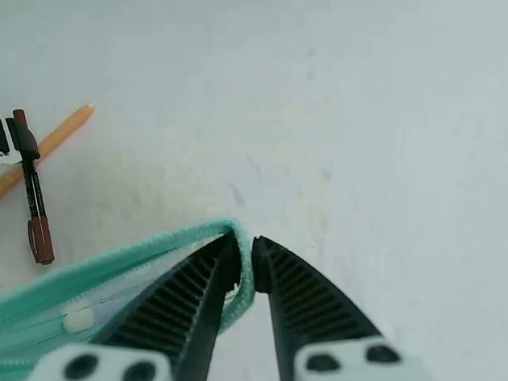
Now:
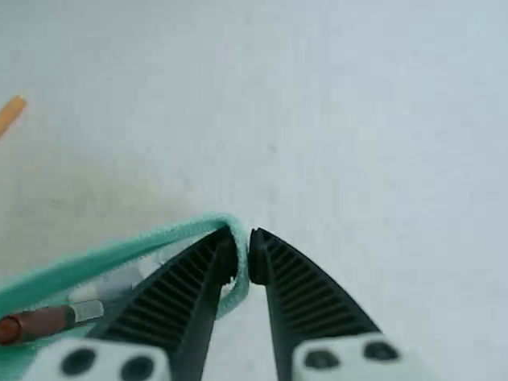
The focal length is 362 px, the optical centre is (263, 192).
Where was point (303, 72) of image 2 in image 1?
[358, 61]
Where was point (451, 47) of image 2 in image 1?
out of view
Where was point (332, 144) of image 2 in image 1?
[383, 141]
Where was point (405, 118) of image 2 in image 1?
[464, 120]
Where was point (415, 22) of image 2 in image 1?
[483, 17]
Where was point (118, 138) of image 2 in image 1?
[157, 116]
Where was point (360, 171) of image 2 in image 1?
[410, 173]
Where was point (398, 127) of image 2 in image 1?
[455, 129]
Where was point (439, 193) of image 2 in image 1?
[494, 204]
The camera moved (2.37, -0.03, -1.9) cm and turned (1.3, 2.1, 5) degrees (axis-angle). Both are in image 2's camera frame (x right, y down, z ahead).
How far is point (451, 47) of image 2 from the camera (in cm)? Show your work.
In image 1: out of view, so can't triangulate
Depth by eye ~ 36.1 cm
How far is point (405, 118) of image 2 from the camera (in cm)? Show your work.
In image 1: (464, 120)
Lens distortion: small
Corrected for the turn = (464, 120) rotated by (-1.3, -2.1, -5) degrees = (440, 114)
Disparity in x = 440 - 405 = 35 px
Pixels from centre = 440 - 263 = 177 px
Depth = (focal length * move right - pixels from centre * move ahead) / disparity = (362 * 2.37 - 177 * (-1.9)) / 35 = (857.94 - (-336.3)) / 35 = 1194.24 / 35 = 34.1 cm
